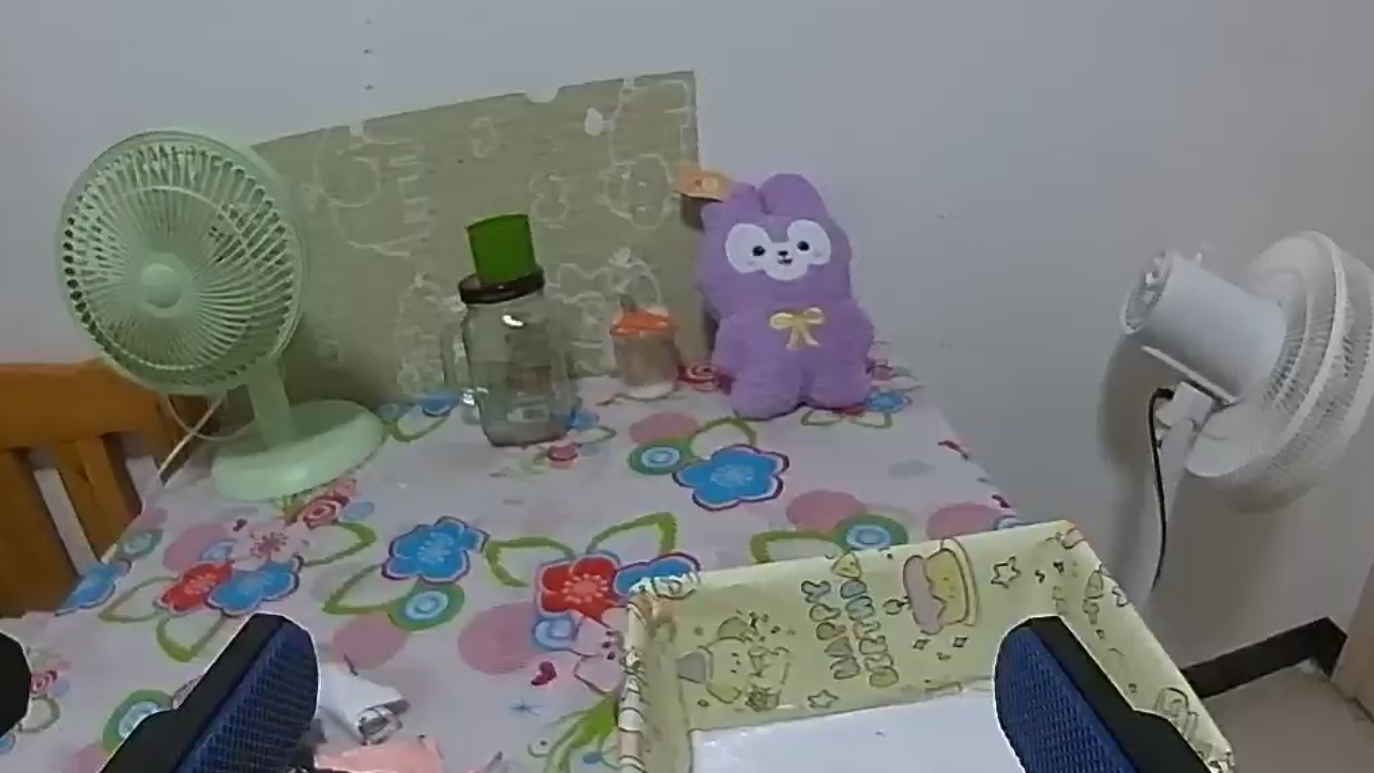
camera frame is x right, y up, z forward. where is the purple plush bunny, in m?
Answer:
(0.113, 0.041, 0.676)
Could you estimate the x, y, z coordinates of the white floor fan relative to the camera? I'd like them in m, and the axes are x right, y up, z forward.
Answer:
(0.586, 0.036, 0.631)
